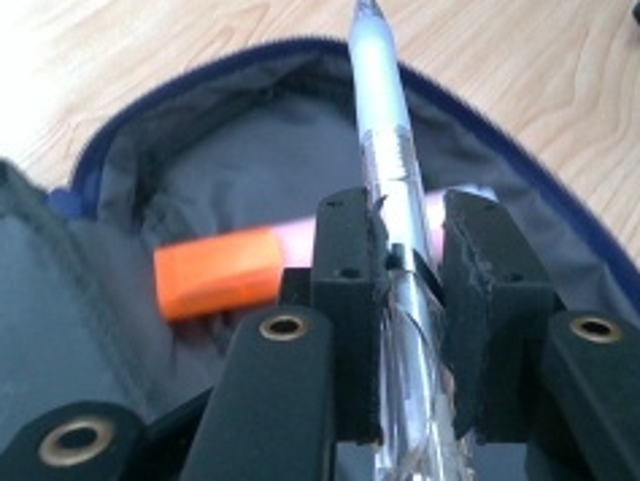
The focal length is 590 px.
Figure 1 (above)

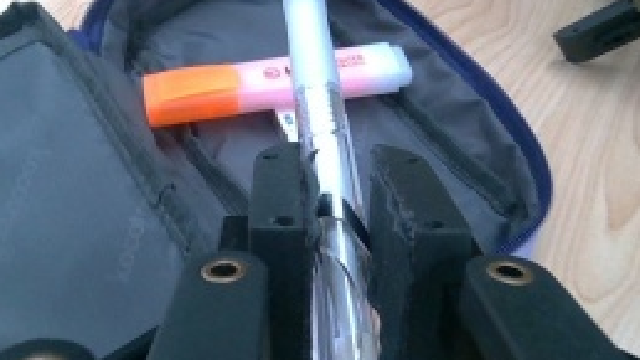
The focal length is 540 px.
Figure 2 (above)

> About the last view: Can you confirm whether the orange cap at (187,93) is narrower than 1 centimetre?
no
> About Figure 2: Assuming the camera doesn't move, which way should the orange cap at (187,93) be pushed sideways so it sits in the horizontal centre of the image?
right
